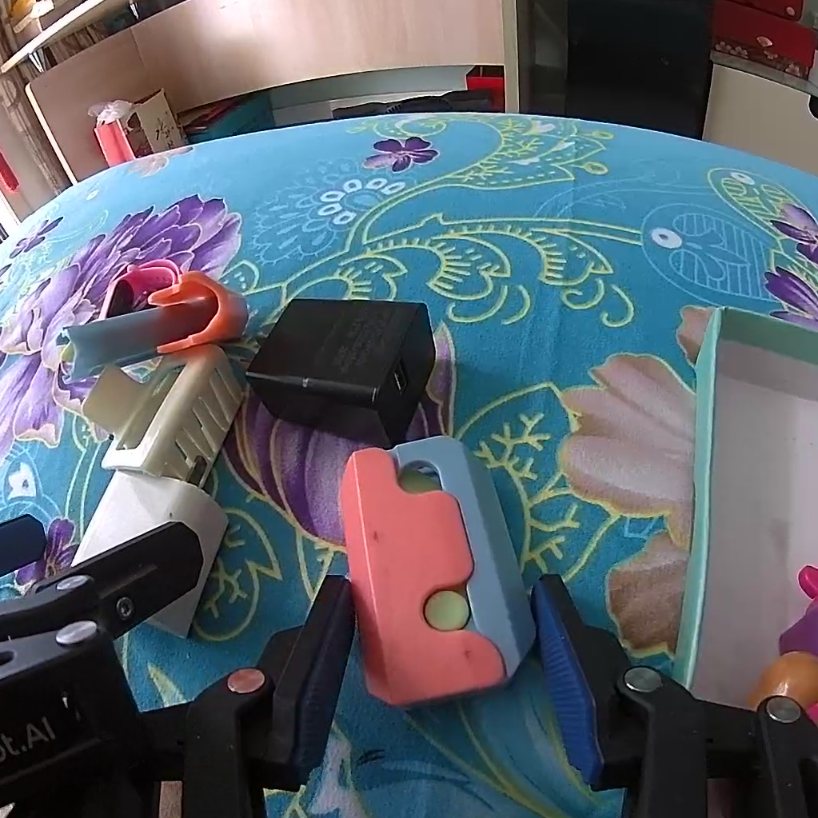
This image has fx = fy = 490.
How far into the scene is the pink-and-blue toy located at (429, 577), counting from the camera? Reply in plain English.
Looks like 11.1cm.

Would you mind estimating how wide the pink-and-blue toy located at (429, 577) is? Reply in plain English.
I'd estimate 4.0cm.

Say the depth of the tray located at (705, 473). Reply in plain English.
Close to 10.6cm.

